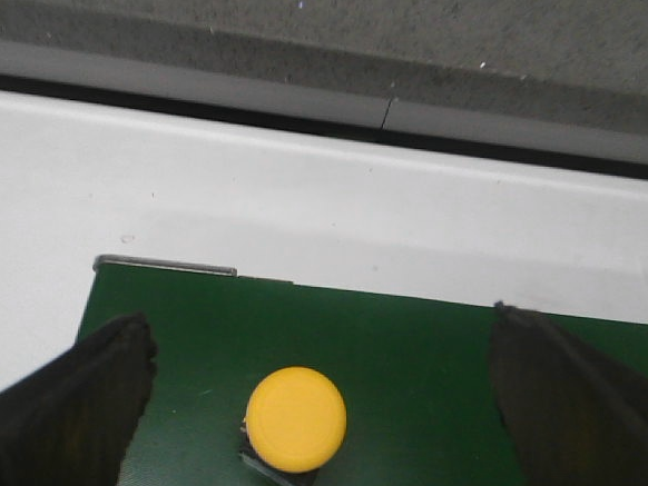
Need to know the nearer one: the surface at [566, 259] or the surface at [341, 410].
the surface at [341, 410]
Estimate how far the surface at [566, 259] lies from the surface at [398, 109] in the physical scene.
17.4 centimetres
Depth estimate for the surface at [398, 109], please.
43.1 centimetres
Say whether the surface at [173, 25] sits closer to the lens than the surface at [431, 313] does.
no
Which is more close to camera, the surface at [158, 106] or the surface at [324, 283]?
the surface at [324, 283]
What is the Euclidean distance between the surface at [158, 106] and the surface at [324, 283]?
20.6 centimetres
